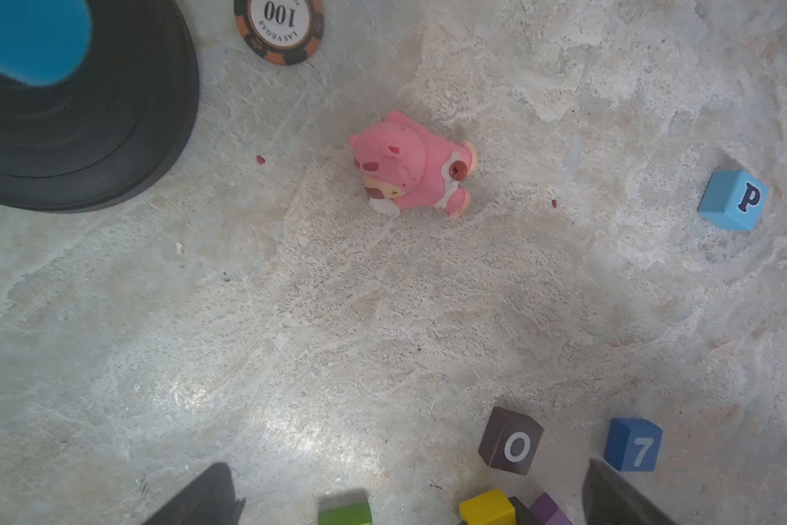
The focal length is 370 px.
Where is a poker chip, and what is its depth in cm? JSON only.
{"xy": [278, 15], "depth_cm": 16.8}
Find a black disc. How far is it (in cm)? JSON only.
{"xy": [70, 134], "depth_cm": 14.3}
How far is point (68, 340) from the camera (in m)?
0.166
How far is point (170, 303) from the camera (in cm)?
17.5
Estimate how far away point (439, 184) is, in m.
0.174
